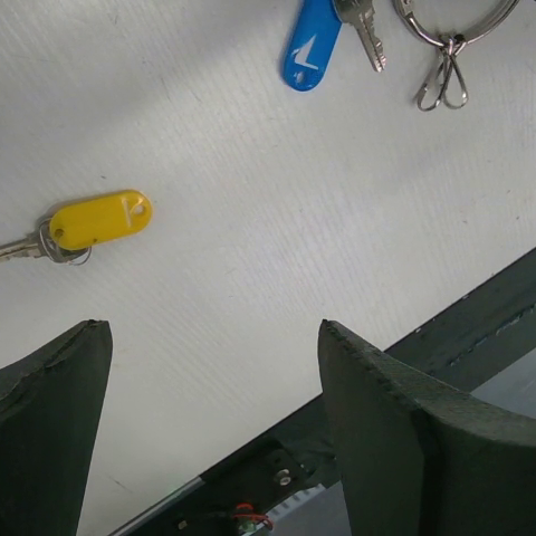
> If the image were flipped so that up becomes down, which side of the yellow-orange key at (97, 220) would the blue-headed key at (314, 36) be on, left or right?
right
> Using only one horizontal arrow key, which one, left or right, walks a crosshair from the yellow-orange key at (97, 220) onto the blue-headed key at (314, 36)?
right
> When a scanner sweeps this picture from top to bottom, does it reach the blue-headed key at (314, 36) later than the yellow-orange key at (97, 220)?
no
